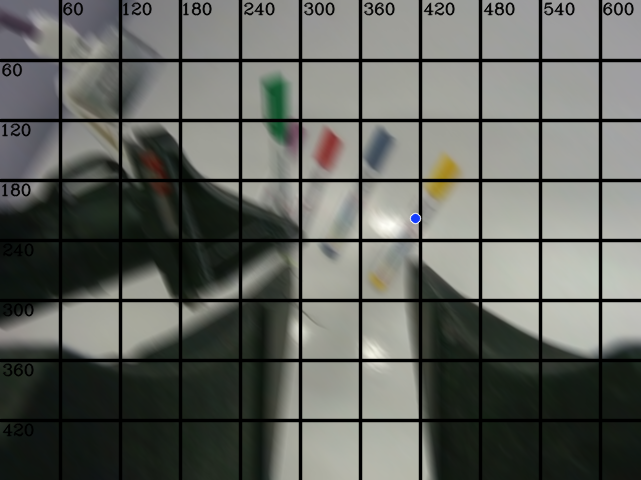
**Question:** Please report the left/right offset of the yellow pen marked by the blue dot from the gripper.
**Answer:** 5.9 centimetres to the right

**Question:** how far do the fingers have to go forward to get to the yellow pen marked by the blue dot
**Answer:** about 17.3 centimetres

